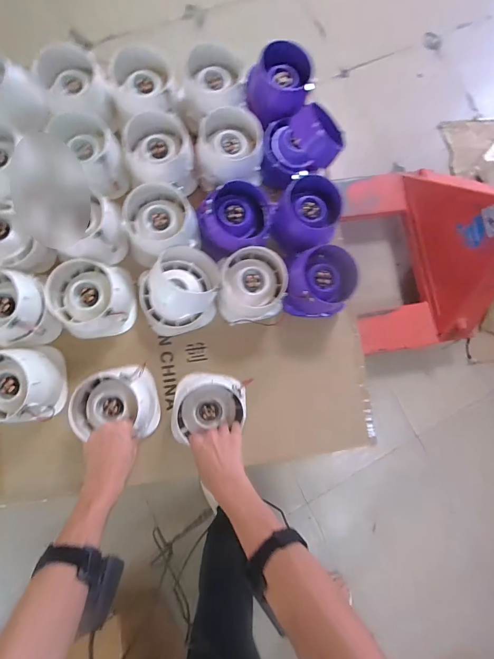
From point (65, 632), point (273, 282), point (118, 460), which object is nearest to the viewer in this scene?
point (65, 632)

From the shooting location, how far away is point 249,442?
2.584ft

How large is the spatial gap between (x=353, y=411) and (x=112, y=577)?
1.706 feet

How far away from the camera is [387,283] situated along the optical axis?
1.37 meters

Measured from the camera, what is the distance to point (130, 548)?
1016mm

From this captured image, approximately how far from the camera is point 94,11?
1353 millimetres

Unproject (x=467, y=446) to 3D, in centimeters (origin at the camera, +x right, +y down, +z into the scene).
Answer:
(88.0, 46.9, 132.9)

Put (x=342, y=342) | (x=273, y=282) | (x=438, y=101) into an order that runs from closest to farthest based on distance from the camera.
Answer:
(x=273, y=282) < (x=342, y=342) < (x=438, y=101)

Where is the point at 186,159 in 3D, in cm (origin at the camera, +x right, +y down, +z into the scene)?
(-11.7, -32.9, 64.6)

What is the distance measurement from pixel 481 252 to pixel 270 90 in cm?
79.9

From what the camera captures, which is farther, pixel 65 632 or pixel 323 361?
pixel 323 361

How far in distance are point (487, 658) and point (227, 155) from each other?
6.064 ft

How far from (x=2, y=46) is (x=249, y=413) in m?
1.74

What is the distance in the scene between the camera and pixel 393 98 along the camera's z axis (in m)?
1.42

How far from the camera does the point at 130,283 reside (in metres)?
0.67

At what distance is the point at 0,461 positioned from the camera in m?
0.61

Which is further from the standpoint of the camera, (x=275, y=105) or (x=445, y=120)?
(x=445, y=120)

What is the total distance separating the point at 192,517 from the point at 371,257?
1.20m

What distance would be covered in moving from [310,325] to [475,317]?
2.465 feet

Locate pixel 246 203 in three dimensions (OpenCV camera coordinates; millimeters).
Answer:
(-1, -243, 640)

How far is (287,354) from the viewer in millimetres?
769

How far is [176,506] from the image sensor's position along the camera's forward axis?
110.4cm
